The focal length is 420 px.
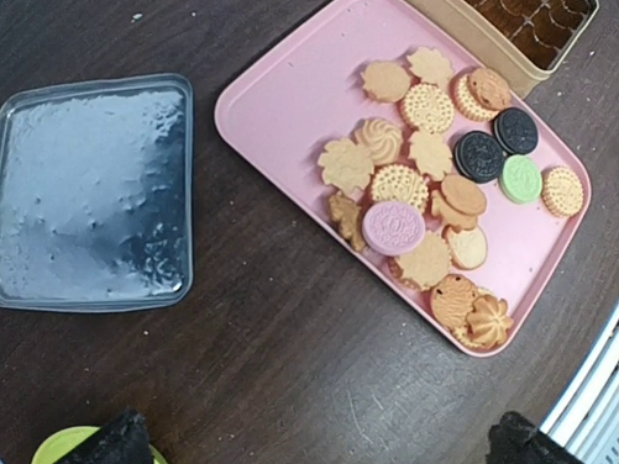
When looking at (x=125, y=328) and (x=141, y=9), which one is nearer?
(x=125, y=328)

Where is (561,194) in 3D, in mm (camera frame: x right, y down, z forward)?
(231, -34, 333)

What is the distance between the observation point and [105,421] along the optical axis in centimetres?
27.1

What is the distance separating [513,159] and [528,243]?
0.247ft

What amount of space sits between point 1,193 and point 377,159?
318mm

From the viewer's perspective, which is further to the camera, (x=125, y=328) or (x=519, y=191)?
(x=519, y=191)

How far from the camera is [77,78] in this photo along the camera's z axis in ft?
1.035

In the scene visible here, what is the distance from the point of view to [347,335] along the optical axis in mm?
304

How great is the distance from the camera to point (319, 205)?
0.314 meters

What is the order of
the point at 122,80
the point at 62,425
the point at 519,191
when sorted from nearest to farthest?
1. the point at 62,425
2. the point at 122,80
3. the point at 519,191

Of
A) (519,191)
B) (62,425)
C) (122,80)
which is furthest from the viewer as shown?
(519,191)

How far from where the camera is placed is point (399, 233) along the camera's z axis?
0.953 feet

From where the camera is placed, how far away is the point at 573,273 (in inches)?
13.19

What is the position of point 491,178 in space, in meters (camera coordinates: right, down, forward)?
(0.153, -0.045, 0.327)

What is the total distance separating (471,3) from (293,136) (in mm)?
207

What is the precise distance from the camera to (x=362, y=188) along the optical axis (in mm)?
310

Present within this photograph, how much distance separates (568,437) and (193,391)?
13.33 inches

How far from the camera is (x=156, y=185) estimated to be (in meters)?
0.304

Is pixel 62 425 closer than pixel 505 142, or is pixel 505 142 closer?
pixel 62 425

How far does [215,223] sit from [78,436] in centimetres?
18.4

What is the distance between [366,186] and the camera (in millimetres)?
317

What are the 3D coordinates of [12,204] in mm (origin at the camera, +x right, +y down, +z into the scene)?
(-248, -22, 287)

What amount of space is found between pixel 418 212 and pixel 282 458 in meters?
0.211
